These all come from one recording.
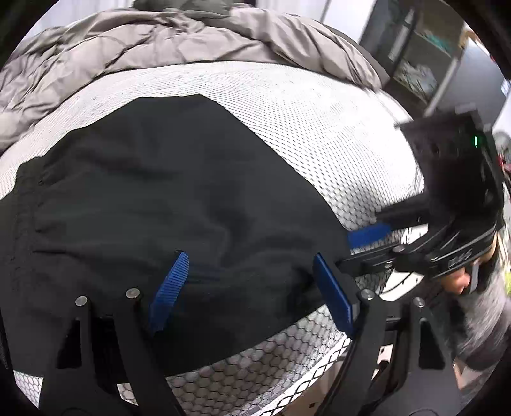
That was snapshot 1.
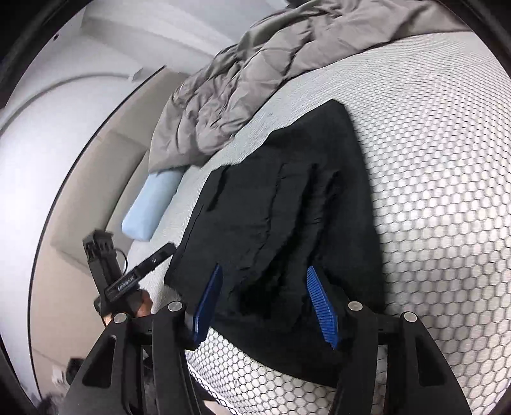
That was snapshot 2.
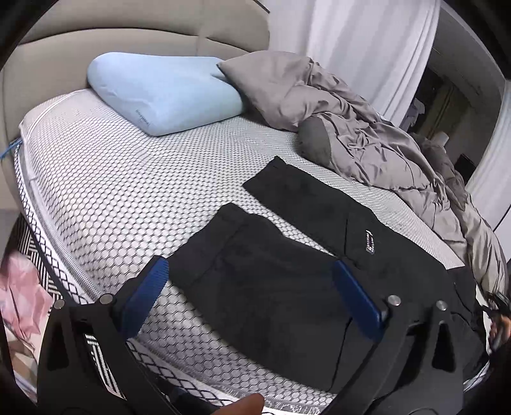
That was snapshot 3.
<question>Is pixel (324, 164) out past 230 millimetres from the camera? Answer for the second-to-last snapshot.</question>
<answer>no</answer>
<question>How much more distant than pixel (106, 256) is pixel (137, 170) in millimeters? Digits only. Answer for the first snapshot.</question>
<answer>54</answer>
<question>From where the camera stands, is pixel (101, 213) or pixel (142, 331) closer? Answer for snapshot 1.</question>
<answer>pixel (142, 331)</answer>
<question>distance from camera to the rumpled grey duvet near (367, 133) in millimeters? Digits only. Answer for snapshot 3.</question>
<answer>732</answer>
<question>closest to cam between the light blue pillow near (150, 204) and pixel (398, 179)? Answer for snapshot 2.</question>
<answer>pixel (398, 179)</answer>
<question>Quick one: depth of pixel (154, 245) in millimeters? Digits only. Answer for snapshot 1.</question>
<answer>148</answer>
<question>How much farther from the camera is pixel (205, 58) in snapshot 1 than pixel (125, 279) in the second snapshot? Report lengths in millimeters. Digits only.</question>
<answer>264</answer>
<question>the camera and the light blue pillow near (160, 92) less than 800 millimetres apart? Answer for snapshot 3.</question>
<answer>yes</answer>
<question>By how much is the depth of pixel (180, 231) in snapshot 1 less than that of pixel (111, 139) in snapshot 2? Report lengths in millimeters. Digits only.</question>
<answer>857</answer>
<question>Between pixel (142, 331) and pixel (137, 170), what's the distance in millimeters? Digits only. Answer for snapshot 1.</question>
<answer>173</answer>
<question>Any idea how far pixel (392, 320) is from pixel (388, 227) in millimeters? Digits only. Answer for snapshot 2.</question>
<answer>87</answer>
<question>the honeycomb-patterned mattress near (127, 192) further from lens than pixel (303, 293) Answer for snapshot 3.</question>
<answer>yes</answer>
